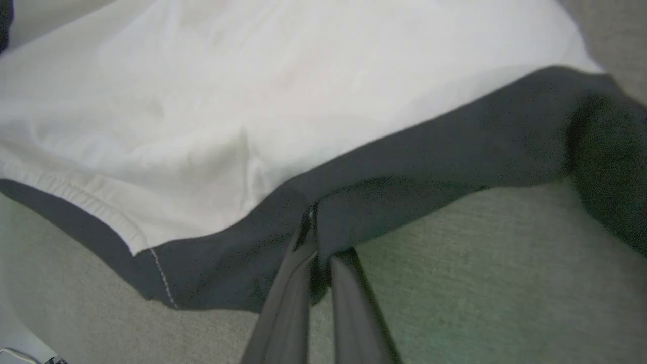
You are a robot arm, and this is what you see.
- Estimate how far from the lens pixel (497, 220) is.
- That's 10.7 cm.
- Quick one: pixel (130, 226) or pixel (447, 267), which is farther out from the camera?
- Pixel (130, 226), it's more distant.
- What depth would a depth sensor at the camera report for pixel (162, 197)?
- It's roughly 15.6 cm from the lens.
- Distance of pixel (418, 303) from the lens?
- Pixel (418, 303) sits about 10.9 cm away.
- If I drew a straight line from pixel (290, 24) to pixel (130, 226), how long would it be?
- Looks like 16.0 cm.
